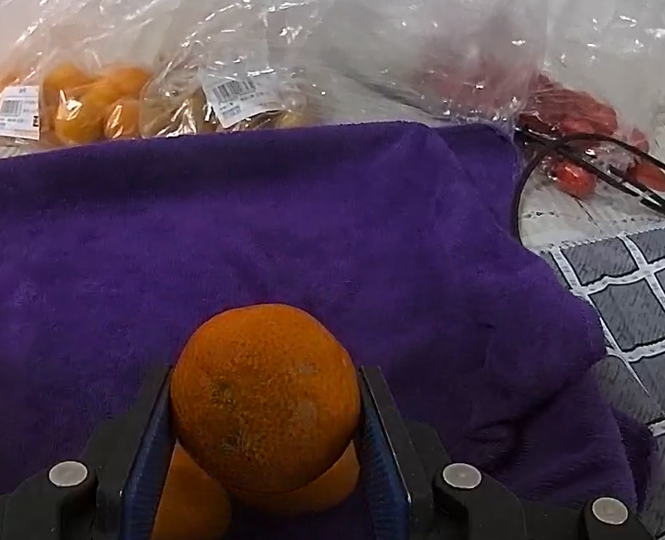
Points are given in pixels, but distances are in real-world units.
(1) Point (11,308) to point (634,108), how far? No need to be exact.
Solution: roughly 39 cm
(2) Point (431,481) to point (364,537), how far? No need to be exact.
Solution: roughly 6 cm
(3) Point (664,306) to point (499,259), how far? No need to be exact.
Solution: roughly 10 cm
